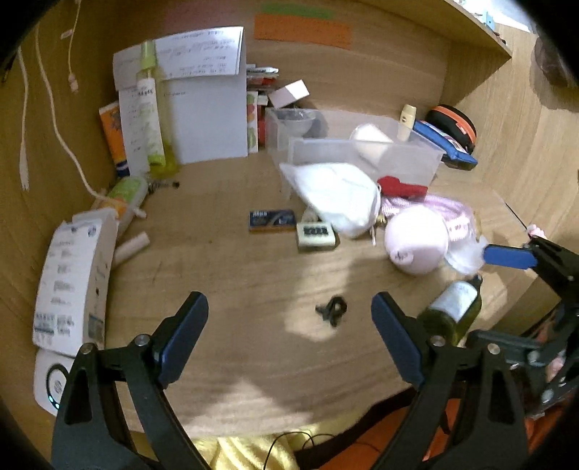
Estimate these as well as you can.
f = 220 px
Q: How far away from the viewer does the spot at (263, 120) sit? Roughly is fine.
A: Somewhere near 34 cm.
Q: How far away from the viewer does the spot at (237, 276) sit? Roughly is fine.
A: Somewhere near 18 cm.
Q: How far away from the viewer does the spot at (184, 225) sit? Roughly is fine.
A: Somewhere near 22 cm.
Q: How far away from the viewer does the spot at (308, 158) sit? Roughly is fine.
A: Somewhere near 23 cm.
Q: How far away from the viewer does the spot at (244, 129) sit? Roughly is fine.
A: Somewhere near 32 cm.
